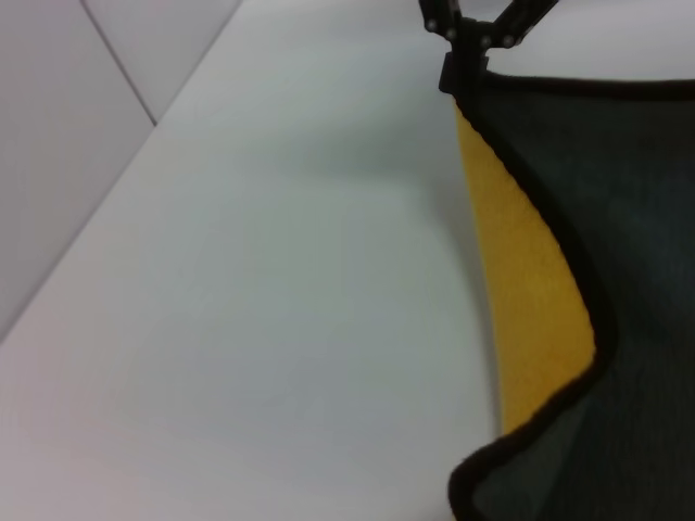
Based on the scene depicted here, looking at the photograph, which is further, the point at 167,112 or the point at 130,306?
the point at 167,112

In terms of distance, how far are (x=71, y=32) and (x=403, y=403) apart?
352 millimetres

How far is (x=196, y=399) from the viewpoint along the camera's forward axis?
0.351m

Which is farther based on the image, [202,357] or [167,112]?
[167,112]

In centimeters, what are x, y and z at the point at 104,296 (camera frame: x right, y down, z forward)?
(-15.2, 2.2, 42.9)

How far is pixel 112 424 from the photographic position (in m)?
0.354

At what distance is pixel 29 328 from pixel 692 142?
0.417 metres

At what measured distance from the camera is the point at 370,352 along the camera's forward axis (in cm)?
34.1

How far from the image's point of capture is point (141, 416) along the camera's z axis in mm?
353

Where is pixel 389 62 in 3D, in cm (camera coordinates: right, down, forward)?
(3.9, -15.9, 52.5)

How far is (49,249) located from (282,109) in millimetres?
203

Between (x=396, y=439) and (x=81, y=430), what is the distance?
6.78 inches

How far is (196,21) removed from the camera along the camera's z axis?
0.606 m

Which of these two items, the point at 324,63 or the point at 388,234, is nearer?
the point at 388,234

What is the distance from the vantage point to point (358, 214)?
416 millimetres

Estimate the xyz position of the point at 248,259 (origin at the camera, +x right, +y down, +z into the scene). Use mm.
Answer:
(-58, -2, 416)

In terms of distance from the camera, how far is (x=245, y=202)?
1.498 feet

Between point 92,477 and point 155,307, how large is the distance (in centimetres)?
11.0

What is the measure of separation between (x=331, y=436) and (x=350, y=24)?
1.316ft

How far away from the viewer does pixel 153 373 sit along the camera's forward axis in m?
0.372

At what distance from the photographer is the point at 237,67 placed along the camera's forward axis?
59.4 centimetres
